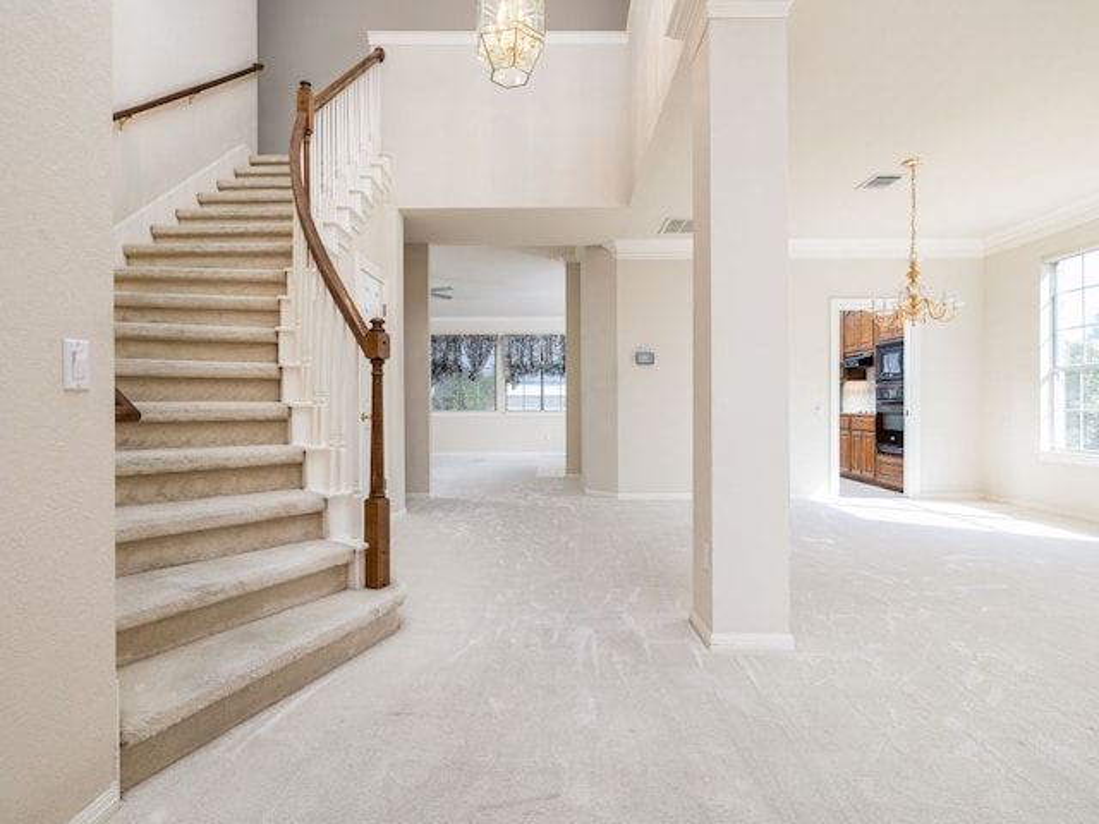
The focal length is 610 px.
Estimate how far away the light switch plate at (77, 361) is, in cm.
136.8
